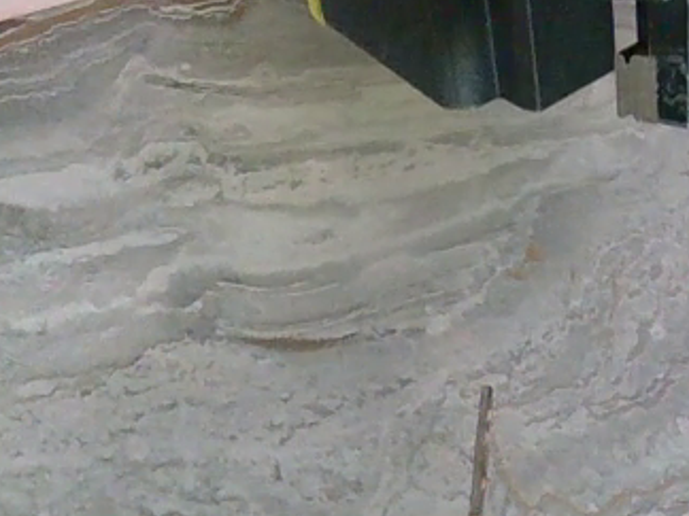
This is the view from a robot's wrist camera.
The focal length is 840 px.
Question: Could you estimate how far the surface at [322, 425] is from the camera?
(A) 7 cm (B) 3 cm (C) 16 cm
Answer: (C)

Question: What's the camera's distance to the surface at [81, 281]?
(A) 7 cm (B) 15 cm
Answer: (B)

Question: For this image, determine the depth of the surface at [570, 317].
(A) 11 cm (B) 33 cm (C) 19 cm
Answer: (C)

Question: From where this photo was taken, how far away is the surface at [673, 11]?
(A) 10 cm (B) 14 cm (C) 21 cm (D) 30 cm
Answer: (A)

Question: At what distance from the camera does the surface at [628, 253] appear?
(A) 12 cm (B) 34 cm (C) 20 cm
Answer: (C)

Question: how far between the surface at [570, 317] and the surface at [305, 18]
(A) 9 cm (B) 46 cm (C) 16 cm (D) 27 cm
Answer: (A)

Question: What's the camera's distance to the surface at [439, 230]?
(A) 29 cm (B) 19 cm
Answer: (B)

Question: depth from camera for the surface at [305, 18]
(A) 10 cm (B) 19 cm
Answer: (B)

